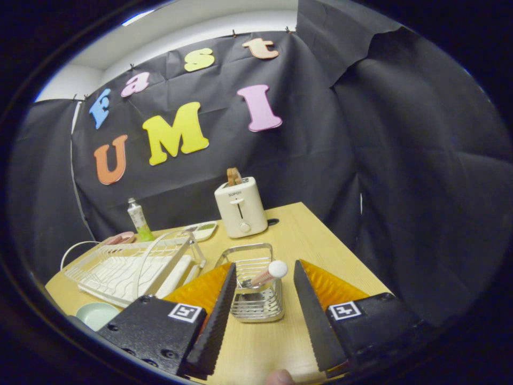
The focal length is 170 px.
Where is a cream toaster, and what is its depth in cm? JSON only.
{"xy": [241, 208], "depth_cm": 44.7}
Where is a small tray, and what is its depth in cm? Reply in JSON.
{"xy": [202, 230], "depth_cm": 56.3}
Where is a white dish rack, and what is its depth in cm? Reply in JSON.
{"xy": [132, 267], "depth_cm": 30.7}
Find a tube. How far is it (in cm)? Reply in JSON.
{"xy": [139, 217], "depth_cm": 50.9}
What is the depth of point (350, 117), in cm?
69.0
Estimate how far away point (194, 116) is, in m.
0.711
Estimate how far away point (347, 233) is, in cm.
85.8
